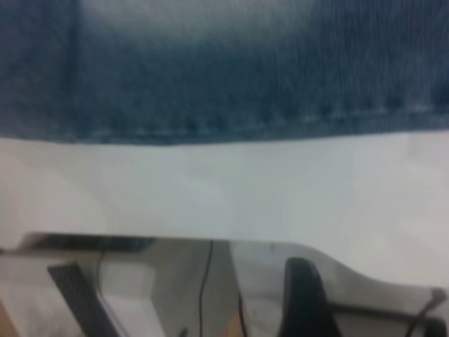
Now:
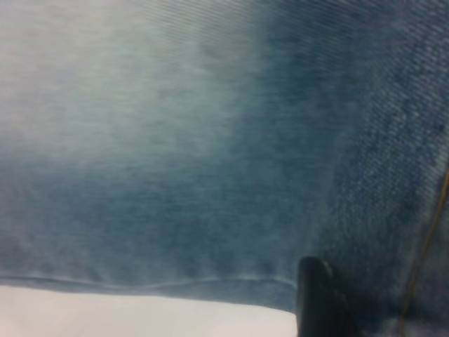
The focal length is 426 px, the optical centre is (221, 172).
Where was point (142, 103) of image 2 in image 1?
out of view
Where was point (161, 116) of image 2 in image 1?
out of view
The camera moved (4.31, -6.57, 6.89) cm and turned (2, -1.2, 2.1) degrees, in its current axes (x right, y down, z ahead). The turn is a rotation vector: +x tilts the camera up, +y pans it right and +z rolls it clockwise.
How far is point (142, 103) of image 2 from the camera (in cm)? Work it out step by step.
Same point in image 1: out of view, so can't triangulate
Depth ≈ 15.0 cm
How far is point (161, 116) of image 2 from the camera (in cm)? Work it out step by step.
Same point in image 1: out of view, so can't triangulate
Depth ≈ 15.0 cm
